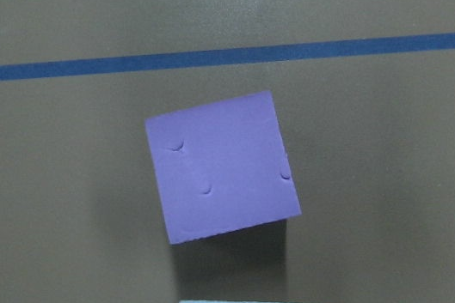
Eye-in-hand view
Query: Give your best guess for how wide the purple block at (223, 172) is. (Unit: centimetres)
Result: approximately 6.0 centimetres
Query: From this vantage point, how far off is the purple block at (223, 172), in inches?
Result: approximately 7.2 inches
